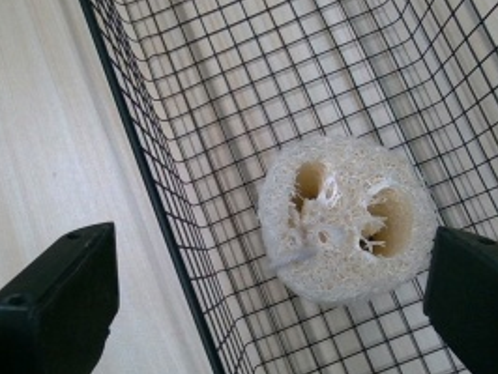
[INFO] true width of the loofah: 59 millimetres
